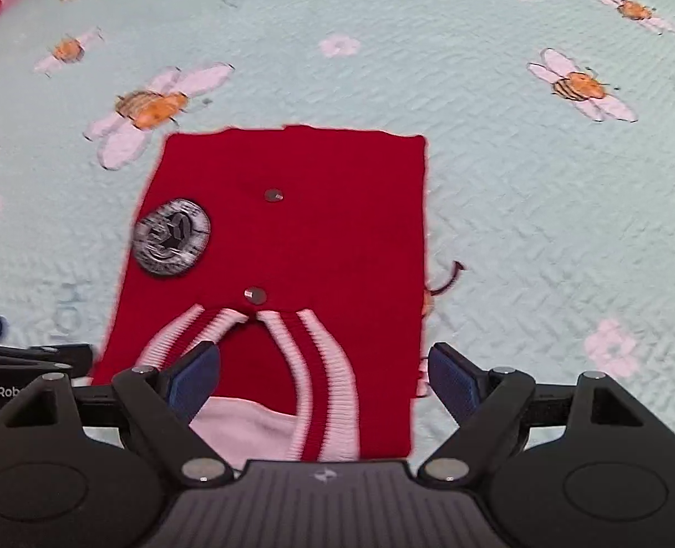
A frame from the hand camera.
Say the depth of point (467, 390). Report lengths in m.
0.103
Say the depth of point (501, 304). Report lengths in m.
0.309
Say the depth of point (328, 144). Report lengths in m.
0.327
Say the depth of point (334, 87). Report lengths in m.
0.424
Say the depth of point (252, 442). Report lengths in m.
0.253
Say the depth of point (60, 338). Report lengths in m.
0.313
